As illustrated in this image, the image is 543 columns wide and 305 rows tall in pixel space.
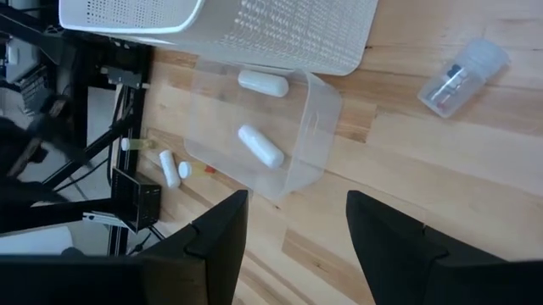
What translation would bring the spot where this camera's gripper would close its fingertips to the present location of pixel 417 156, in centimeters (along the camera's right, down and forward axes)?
(13.3, -1.7, 16.3)

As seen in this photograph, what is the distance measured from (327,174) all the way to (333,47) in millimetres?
151

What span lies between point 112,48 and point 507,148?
68.4 cm

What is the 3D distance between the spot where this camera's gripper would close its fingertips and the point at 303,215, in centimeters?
26.4

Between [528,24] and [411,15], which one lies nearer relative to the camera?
[528,24]

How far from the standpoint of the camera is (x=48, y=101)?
0.358 m

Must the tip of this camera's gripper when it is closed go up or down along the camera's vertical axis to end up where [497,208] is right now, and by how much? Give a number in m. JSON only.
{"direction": "down", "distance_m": 0.028}

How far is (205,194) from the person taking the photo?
1.655 ft

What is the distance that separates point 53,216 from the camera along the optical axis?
1.974 ft

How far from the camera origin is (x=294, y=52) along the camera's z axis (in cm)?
21.8

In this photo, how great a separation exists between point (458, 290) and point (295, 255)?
34.2 centimetres

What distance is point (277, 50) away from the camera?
0.205 meters

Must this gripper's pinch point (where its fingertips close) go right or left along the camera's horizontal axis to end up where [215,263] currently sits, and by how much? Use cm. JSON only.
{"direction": "left", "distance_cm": 2.4}

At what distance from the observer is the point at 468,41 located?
0.792 feet

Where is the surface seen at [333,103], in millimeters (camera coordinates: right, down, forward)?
(68, -56, 305)

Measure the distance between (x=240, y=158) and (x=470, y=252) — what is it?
39.0 cm

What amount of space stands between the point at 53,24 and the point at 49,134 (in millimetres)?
306

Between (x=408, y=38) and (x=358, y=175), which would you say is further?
(x=358, y=175)

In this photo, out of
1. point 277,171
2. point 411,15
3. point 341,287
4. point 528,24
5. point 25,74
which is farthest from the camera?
point 25,74

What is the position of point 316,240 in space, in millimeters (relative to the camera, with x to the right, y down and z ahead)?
(58, 109, 351)

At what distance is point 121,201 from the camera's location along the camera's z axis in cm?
67.9

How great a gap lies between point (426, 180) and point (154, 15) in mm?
389

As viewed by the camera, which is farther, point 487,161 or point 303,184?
point 303,184

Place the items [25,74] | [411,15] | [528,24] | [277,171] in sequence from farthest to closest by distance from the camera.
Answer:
[25,74], [277,171], [411,15], [528,24]

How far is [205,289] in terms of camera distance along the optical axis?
6.1 cm

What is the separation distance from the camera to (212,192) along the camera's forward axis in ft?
1.610

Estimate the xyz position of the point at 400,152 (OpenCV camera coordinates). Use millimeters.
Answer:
(132, -2, 282)
